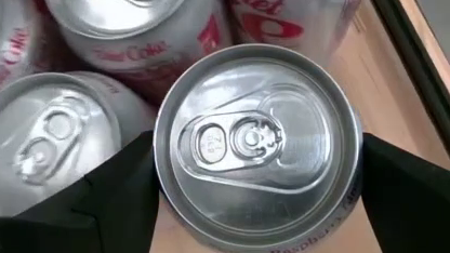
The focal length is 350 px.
The physical width of the silver canned beverage @ 260,129 comes out to 5.6 centimeters.
The silver canned beverage @ 260,129 lies at roughly 9.7 centimeters from the camera.
The actual distance between the silver canned beverage @ 260,129 and the silver-topped can @ 62,119 is close to 6.3 centimeters.
